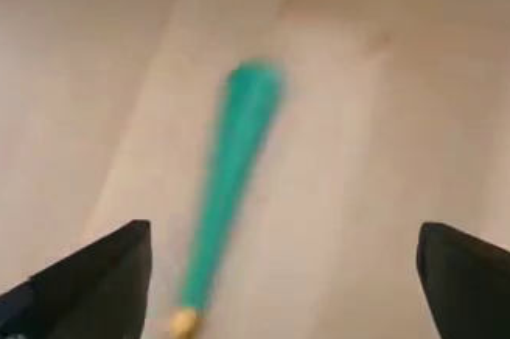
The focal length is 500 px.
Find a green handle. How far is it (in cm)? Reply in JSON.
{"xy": [252, 83], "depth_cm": 20.9}
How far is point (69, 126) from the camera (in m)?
0.220
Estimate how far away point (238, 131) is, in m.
0.204
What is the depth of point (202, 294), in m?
0.186
